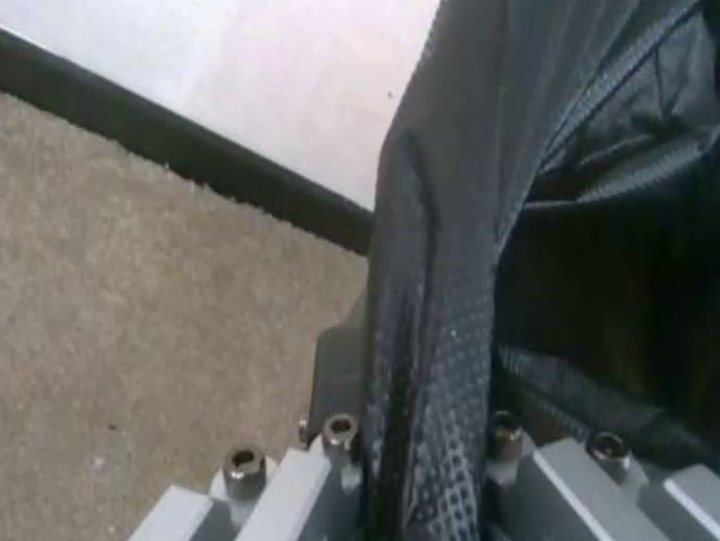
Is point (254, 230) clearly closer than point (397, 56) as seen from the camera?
No

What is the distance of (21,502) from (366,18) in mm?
371

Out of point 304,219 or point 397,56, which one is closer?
point 397,56

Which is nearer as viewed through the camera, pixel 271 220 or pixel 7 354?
pixel 7 354

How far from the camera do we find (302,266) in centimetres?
54.6

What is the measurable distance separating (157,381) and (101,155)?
175mm

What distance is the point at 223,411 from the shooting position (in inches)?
17.99

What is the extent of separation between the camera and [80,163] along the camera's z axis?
0.473 m

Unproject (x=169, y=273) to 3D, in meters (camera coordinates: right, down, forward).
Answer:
(-0.177, 0.002, 0.478)

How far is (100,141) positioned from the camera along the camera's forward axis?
0.489 m

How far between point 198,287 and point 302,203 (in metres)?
0.126

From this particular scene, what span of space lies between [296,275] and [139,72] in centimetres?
20.5

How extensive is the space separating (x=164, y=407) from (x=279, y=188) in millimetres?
196

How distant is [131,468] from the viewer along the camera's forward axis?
1.338 feet

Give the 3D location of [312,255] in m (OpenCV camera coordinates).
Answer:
(-0.050, -0.012, 0.556)

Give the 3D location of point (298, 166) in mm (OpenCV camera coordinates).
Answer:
(-61, -78, 516)

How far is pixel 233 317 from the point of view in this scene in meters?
0.492

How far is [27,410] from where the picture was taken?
38.9 cm

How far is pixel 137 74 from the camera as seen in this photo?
1.502 ft

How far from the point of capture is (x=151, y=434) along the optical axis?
1.390 feet

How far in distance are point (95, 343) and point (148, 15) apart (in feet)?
0.681
